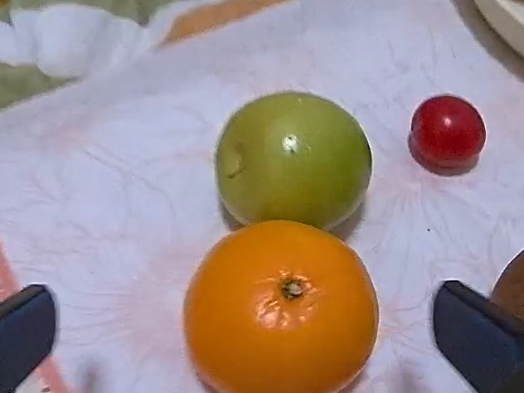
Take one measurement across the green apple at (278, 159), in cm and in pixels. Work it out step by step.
Physical size: about 5.6 cm
Endpoints: (214, 155), (371, 165)
Apparent size = sqrt((371 - 214)^2 + (165 - 155)^2) = 157 px
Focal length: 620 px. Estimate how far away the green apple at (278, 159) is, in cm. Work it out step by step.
Depth = focal length * physical size / apparent size = 620 * 5.6 / 157 = 22.1 cm
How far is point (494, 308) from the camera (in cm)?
12.0
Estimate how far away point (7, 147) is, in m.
0.252
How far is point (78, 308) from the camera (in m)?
0.207
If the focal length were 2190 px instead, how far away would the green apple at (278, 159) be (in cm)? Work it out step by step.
Depth = focal length * physical size / apparent size = 2190 * 5.6 / 157 = 78.1 cm
